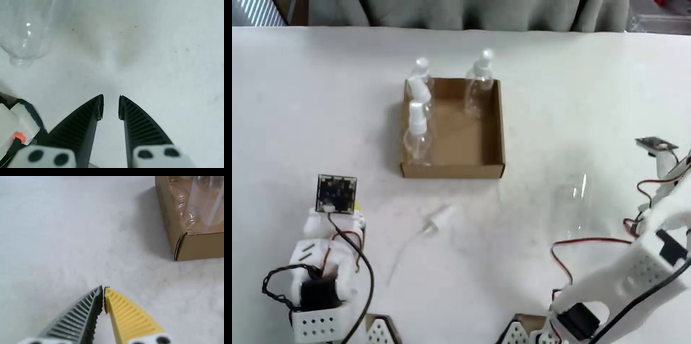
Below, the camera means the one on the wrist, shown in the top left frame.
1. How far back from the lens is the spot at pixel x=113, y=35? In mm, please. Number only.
133
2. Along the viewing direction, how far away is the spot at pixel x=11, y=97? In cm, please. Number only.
21.8
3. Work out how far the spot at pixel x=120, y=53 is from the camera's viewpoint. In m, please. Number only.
0.139
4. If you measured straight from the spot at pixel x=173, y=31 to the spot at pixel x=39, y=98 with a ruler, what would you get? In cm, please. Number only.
17.2
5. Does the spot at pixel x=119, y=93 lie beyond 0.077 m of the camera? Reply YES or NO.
YES
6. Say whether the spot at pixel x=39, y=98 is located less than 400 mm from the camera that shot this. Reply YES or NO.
YES
